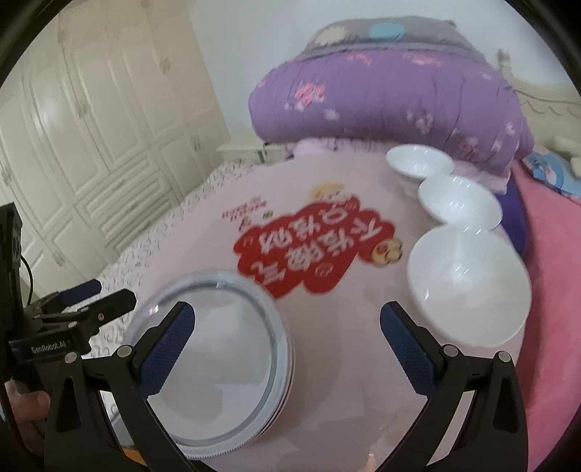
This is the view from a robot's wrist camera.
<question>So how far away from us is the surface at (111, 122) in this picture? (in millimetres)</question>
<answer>roughly 1025 millimetres</answer>
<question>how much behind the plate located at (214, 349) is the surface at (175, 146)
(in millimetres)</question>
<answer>roughly 1281 millimetres</answer>
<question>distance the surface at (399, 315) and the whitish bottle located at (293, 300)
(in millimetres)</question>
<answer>I'd need a view that shows the whitish bottle, and this one doesn't.</answer>
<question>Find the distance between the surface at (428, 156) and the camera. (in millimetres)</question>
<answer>roughly 287 millimetres</answer>
